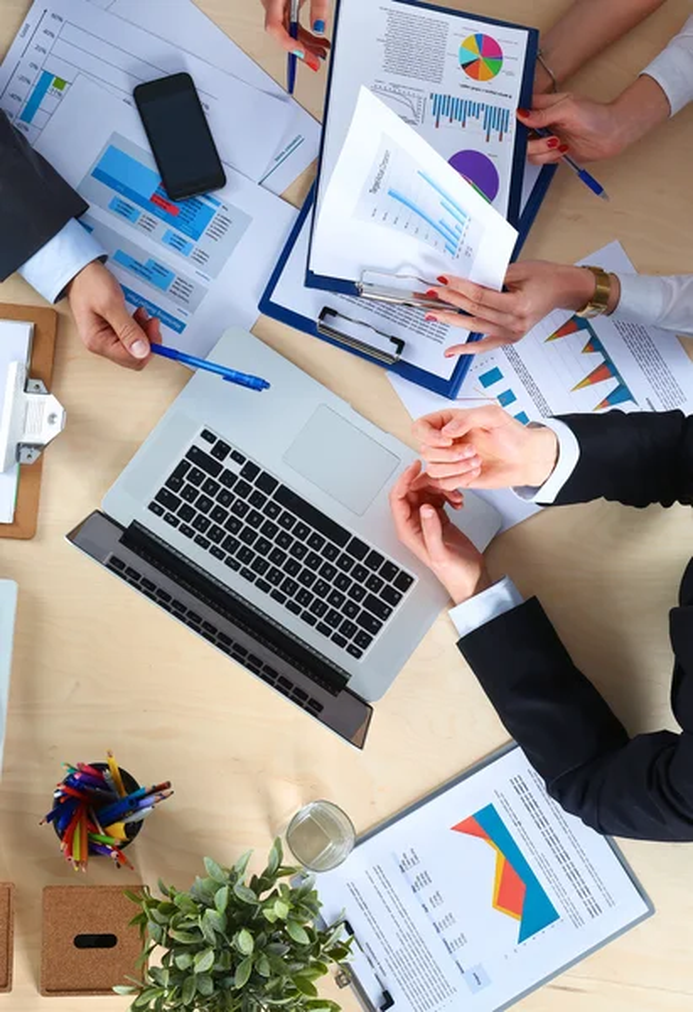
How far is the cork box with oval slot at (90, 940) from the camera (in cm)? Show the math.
Edges: (92, 885), (92, 995)
Real span across the view ≈ 11.2 cm
Span in the image = 995 − 885 = 110 px
Focal length ≈ 920 px
Distance from the camera = focal length × real span ÷ span in the image = 920 × 11.2 ÷ 110 = 93.7 cm
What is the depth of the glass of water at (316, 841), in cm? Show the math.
Edges: (320, 800), (320, 873)
Real span across the view ≈ 8.1 cm
Span in the image = 873 − 800 = 73 px
Distance from the camera = focal length × real span ÷ span in the image = 920 × 8.1 ÷ 73 = 102.1 cm
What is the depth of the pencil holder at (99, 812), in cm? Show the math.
Edges: (112, 756), (112, 860)
Real span across the view ≈ 11.1 cm
Span in the image = 860 − 756 = 104 px
Distance from the camera = focal length × real span ÷ span in the image = 920 × 11.1 ÷ 104 = 98.2 cm
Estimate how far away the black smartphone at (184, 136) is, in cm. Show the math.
Edges: (159, 78), (199, 195)
Real span across the view ≈ 14.5 cm
Span in the image = √((199 − 159)² + (195 − 78)²) = 124 px
Distance from the camera = focal length × real span ÷ span in the image = 920 × 14.5 ÷ 124 = 107.6 cm
